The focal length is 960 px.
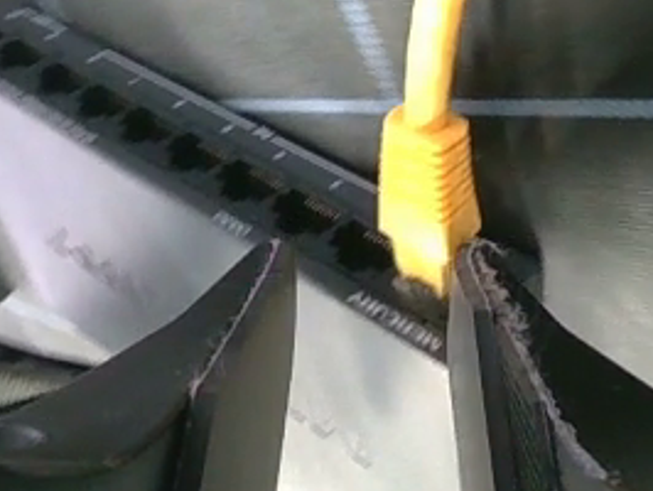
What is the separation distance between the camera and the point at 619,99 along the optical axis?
0.124 m

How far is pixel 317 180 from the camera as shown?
17.7 cm

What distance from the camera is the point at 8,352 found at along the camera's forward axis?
0.754ft

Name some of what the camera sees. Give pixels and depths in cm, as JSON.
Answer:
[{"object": "orange plug", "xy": [428, 200], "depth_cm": 14.2}]

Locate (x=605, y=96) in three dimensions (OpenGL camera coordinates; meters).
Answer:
(0.037, 0.020, -0.125)

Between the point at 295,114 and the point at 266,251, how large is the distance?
5.1 cm

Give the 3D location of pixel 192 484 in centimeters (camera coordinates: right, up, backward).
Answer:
(-1.0, -1.8, -7.6)

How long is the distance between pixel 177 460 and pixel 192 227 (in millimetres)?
115

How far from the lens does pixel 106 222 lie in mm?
207

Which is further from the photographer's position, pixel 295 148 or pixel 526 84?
pixel 295 148

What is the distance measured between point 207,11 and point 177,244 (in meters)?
0.045

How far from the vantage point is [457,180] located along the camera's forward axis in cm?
14.1

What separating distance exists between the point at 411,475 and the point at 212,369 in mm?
102

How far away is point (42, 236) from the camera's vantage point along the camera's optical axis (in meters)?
0.242

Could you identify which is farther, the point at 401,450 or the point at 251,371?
the point at 401,450

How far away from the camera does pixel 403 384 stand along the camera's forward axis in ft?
0.535

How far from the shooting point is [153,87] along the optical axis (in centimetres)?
20.1

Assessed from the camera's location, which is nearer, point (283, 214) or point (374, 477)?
point (283, 214)
